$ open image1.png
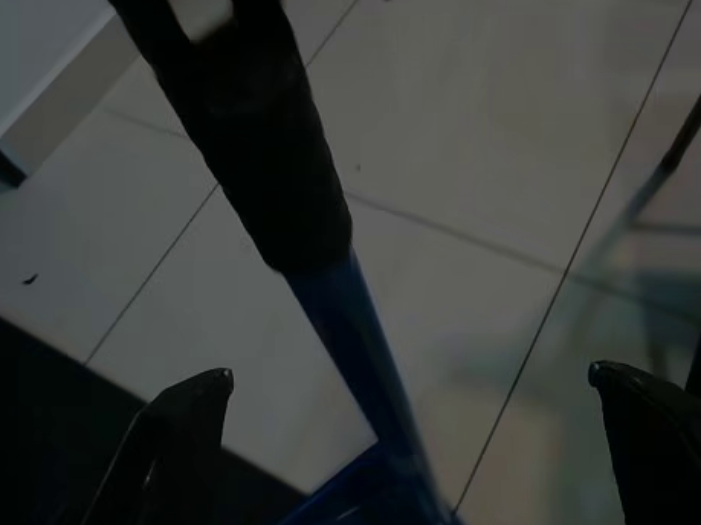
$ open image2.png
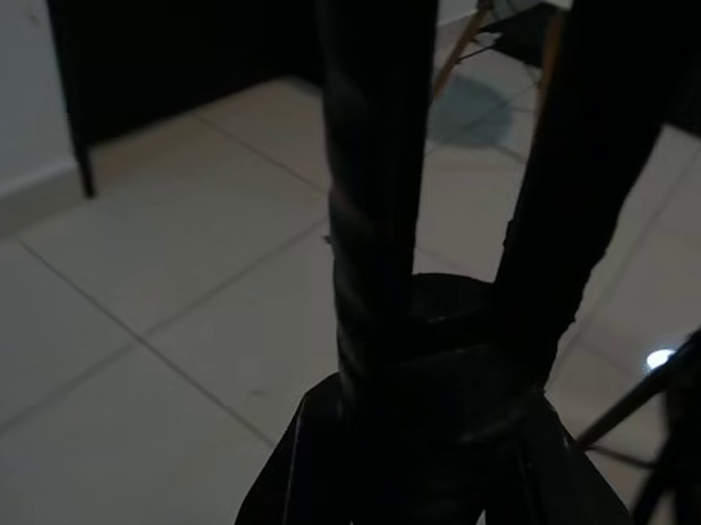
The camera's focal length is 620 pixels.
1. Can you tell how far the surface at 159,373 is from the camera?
962 millimeters
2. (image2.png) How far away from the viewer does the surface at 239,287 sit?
1117 millimeters
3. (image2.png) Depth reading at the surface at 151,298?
1072 millimeters
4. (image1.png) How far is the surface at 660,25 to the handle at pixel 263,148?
1060 millimeters
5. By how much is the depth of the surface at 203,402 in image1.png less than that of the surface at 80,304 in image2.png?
949 millimeters
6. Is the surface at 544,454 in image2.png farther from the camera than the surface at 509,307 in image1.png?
no
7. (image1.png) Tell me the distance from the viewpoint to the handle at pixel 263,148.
102 millimeters
